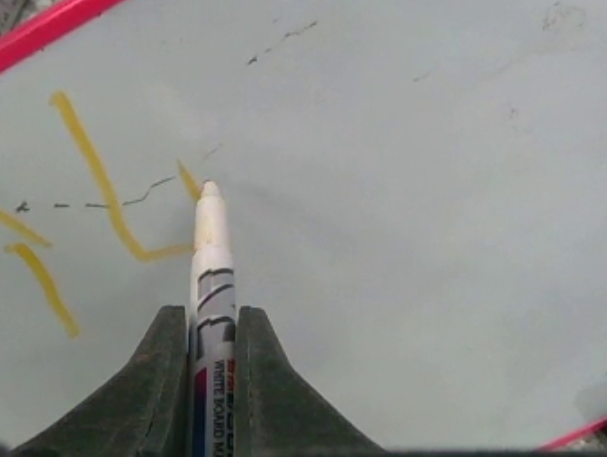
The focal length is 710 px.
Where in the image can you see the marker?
(x=211, y=249)
